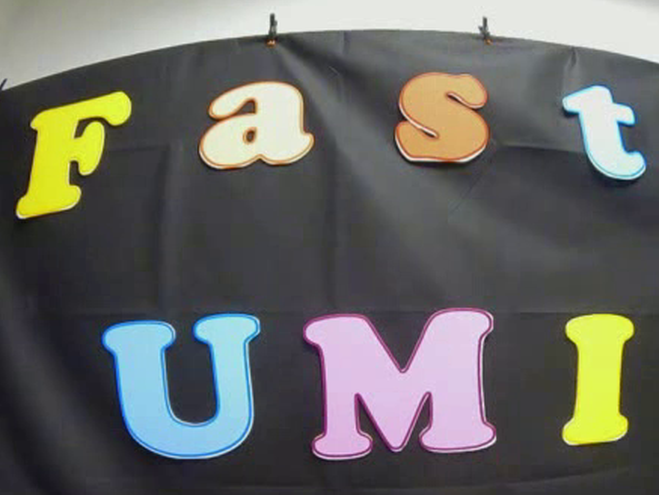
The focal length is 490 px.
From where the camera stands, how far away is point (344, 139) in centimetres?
96.1

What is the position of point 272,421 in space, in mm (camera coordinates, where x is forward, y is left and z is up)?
(852, 116, -366)

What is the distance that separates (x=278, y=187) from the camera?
0.954 meters

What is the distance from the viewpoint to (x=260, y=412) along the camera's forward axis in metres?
0.858

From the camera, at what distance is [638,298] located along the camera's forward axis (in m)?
0.850

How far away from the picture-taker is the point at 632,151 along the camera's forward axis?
36.50 inches

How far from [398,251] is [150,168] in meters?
0.562

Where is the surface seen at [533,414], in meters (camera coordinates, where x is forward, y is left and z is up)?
(0.813, -0.384, -0.356)

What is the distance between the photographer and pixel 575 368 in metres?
0.828

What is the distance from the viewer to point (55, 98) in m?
1.052

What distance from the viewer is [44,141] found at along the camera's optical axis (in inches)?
39.84

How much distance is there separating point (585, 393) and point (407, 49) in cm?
92.6

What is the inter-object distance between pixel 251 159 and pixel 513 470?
2.884ft

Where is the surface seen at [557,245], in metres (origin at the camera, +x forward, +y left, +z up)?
(0.888, -0.443, 0.019)

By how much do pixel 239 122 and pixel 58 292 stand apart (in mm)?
557

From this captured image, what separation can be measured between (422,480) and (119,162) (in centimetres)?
98.5

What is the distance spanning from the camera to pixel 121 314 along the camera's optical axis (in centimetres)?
91.9

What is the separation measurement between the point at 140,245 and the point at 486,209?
691mm
